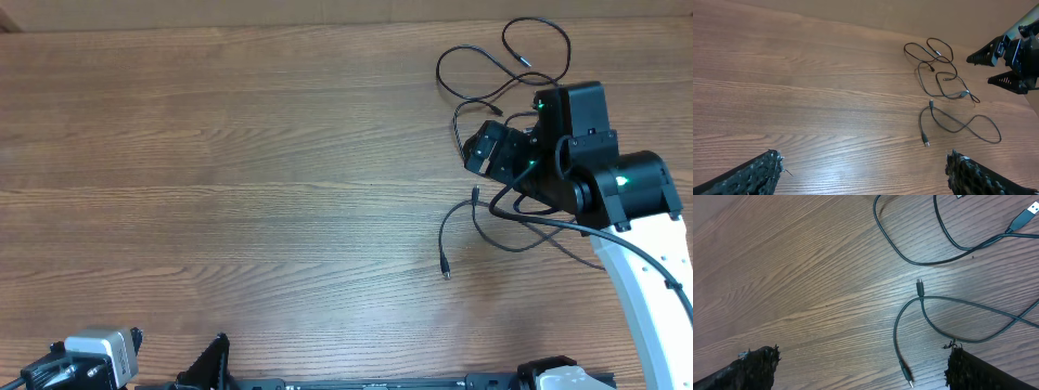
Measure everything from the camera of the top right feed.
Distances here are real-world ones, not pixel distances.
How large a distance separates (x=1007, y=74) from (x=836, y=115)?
0.471 meters

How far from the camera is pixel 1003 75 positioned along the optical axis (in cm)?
43.7

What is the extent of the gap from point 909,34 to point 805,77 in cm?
58.6

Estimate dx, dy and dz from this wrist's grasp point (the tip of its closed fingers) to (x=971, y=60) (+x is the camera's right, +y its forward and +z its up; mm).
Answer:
(252, 324, 123)

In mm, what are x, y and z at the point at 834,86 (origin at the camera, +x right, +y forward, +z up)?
(-108, 603, 37)

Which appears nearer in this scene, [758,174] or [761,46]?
[758,174]

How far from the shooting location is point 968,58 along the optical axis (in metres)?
0.427

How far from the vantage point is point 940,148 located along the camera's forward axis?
59.1cm

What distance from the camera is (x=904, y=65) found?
758mm

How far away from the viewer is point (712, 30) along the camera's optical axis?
0.583 m

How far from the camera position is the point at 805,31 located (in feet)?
2.299

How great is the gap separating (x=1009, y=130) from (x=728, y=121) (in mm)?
1004

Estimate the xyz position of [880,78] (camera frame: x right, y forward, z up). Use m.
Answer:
(0.053, 0.681, 0.075)

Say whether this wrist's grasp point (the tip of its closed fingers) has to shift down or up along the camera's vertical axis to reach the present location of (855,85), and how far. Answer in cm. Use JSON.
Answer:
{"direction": "up", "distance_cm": 7.8}

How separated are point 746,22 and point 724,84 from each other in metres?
0.281

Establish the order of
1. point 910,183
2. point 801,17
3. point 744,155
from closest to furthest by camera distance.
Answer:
point 744,155 → point 910,183 → point 801,17

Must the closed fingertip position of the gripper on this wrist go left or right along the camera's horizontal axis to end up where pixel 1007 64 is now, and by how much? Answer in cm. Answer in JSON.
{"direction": "right", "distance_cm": 29.0}

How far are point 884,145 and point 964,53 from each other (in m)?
0.732

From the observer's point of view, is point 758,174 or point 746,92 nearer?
point 758,174

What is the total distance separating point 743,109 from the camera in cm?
47.9

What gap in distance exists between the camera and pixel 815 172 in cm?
44.9

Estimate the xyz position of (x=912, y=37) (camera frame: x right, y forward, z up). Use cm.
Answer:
(23.4, 88.7, 30.4)

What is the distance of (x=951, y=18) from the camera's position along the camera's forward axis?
841 mm

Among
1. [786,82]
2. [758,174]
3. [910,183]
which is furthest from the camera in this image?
[786,82]

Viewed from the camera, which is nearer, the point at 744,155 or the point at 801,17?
the point at 744,155

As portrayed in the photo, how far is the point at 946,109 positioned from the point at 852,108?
1.244 ft

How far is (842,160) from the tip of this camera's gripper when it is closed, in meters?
0.418
